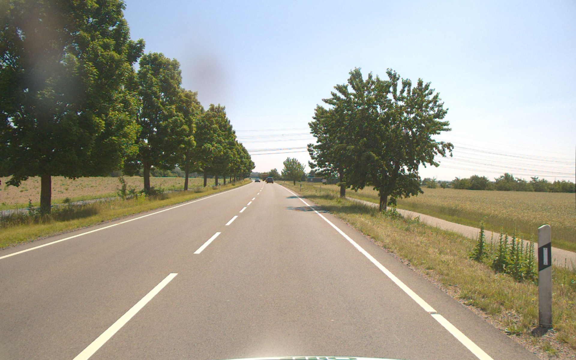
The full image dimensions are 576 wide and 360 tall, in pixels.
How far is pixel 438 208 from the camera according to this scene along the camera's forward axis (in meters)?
37.0

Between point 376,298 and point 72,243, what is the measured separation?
7.70 meters

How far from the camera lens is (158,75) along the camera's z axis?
36.6 m

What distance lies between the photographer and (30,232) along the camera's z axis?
1294cm

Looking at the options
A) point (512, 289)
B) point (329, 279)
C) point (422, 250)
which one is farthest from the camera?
point (422, 250)

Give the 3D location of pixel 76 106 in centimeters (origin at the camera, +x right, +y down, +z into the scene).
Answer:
(-813, -252, 1825)

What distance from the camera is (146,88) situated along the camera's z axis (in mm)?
33105

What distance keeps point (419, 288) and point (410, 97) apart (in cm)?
2012

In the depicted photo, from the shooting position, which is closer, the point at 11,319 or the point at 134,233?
the point at 11,319

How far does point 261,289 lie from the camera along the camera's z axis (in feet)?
22.1

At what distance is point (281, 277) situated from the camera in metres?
7.51

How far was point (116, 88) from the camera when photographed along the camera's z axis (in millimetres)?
19306

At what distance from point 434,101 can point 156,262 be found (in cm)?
2204

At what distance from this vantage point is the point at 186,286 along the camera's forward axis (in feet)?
22.4

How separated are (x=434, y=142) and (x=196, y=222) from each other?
15016 millimetres

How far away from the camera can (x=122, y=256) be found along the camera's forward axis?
9504 mm

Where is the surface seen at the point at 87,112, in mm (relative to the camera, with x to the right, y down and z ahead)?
(-8456, -2541, 19970)

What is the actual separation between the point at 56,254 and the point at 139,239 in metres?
2.65

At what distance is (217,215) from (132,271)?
38.5 feet

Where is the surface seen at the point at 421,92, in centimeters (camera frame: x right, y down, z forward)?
(695, -437, 2626)

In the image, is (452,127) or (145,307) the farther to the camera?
(452,127)

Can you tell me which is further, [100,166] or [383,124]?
[383,124]

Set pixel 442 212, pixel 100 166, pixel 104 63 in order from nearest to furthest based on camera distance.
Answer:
pixel 104 63 < pixel 100 166 < pixel 442 212
